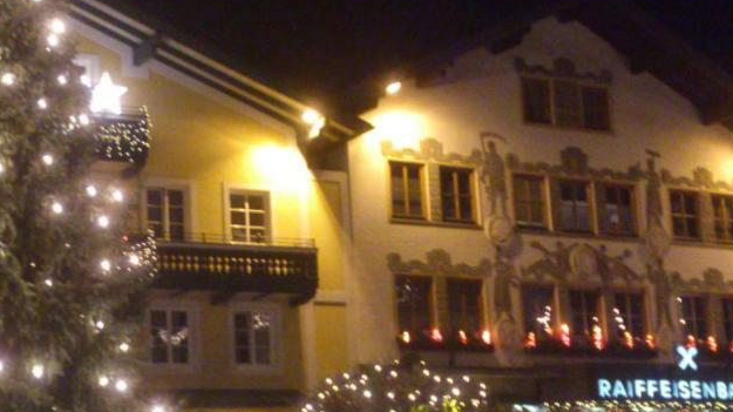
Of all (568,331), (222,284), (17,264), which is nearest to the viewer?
(17,264)

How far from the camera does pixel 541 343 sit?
32701 millimetres

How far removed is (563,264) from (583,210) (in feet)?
5.51

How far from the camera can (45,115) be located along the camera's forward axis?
13359 mm

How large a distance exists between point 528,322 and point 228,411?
8.37 meters

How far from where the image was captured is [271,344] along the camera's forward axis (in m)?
28.8

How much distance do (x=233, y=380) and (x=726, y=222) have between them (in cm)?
1536

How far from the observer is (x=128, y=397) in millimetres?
13182

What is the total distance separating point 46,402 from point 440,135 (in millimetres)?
20303

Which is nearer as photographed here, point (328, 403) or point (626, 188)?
point (328, 403)

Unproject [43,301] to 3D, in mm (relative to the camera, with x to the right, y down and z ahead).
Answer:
(-2962, 873, 12959)

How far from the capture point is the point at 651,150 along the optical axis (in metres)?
36.2

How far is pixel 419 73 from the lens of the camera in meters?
31.7

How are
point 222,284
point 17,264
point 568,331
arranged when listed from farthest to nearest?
point 568,331 > point 222,284 > point 17,264

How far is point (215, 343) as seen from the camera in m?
28.1

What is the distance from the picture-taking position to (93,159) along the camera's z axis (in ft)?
45.7

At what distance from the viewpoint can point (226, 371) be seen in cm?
2807

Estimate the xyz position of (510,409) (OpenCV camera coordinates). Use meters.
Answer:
(1.47, 2.09, 14.86)

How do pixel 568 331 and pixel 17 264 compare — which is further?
pixel 568 331

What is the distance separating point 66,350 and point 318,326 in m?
16.4

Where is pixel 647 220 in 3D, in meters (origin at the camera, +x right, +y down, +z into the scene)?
(6.81, 0.35, 35.61)

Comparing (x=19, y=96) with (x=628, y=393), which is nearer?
(x=19, y=96)

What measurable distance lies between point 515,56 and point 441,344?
7.47 meters
